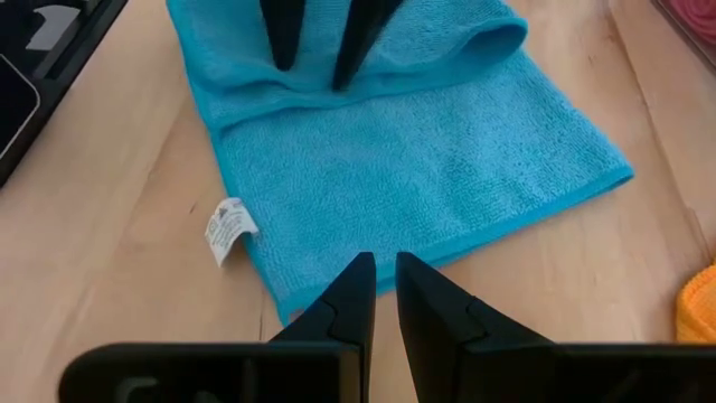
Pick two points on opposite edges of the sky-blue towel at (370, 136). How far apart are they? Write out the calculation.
Real size: about 19.9 cm
Endpoints: (218, 164), (568, 101)
Size in the image = sqrt((568 - 218)^2 + (164 - 101)^2) = 356 px
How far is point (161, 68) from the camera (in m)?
0.199
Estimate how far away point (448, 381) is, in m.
0.067
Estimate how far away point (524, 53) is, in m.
0.233
